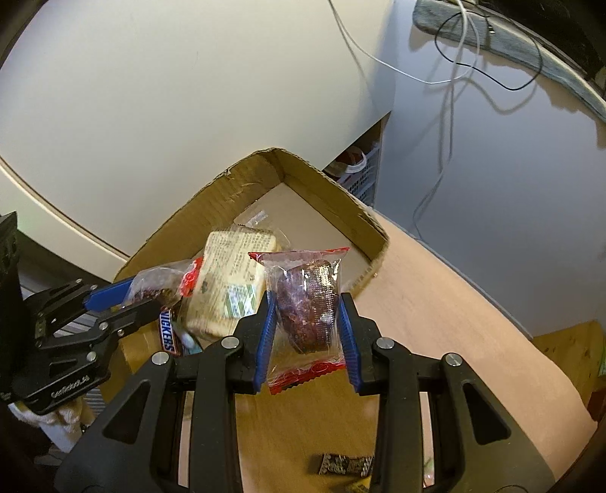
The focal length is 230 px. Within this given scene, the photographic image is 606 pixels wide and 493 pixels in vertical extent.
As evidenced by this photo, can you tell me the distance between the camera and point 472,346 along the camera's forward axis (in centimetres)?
16.6

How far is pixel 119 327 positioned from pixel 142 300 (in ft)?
0.09

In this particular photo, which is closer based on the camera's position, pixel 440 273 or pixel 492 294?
pixel 440 273

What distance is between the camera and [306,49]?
24.2 centimetres

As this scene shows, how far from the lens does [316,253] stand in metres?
0.12

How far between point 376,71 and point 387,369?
1.676 ft

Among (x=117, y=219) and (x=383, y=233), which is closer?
(x=383, y=233)

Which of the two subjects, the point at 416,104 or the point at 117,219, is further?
the point at 416,104

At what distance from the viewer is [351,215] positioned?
0.20 metres

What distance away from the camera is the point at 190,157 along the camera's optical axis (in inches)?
9.34

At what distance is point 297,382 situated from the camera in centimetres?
10.0

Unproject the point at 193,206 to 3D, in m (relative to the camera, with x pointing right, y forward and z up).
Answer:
(-0.119, 0.228, 0.036)

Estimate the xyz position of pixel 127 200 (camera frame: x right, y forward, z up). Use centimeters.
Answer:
(-19.6, 20.0, 4.4)

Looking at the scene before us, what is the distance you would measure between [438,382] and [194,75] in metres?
0.29

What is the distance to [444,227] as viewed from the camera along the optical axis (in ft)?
2.24

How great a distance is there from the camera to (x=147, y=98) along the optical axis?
153 millimetres

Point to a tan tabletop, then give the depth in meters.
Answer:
[435,303], 0.194 meters

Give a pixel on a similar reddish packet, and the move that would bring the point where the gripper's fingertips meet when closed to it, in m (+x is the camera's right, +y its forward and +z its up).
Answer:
(307, 307), offset (0.000, -0.023, 0.005)

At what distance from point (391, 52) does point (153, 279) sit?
1.873 ft
